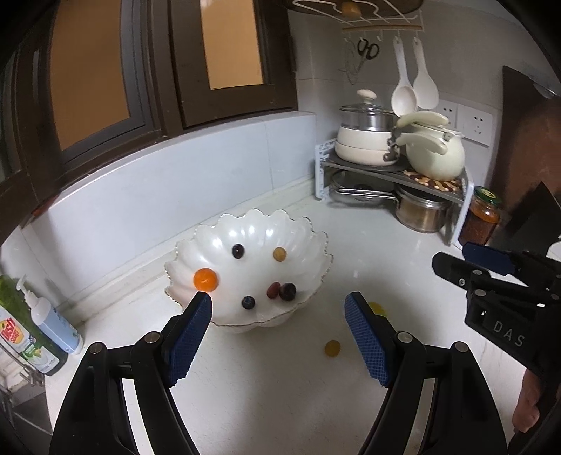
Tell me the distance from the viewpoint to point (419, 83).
328 mm

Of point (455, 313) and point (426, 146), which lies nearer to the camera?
point (455, 313)

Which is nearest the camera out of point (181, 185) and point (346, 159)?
point (181, 185)

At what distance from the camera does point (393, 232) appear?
470 mm

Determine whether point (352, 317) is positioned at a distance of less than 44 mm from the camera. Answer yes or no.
no

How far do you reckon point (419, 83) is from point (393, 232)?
384 mm

